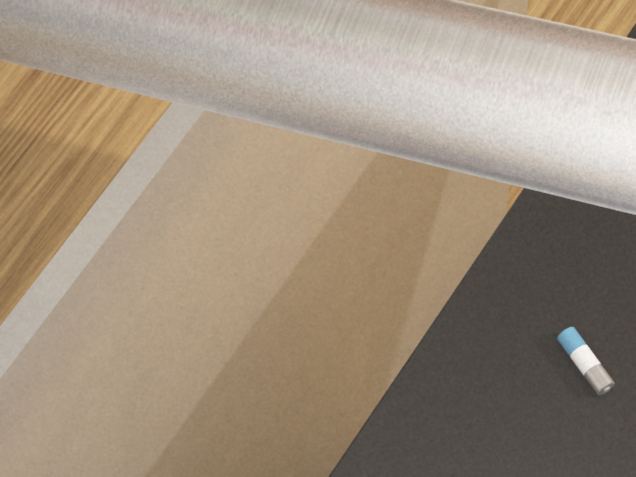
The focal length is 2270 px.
Range to point (577, 348)? In feet, please. Roughly is fine.
That's 5 feet.
Range to the battery at pixel (585, 361)? In feet, please. Roughly is fine.
It's roughly 5 feet from the lens.
Can you tell me which is farther away, point (177, 206) or point (554, 122)?
Point (177, 206) lies farther out.
Tell me the distance from the camera to point (493, 71). In feet, please. Roughly is fine.
Looks like 3 feet.
Which has the lower depth value, point (17, 309) or point (258, 108)?
Point (258, 108) is closer to the camera.
What distance is point (283, 261) from the camera at? In feet, please. Roughly is fine.
That's 6 feet.
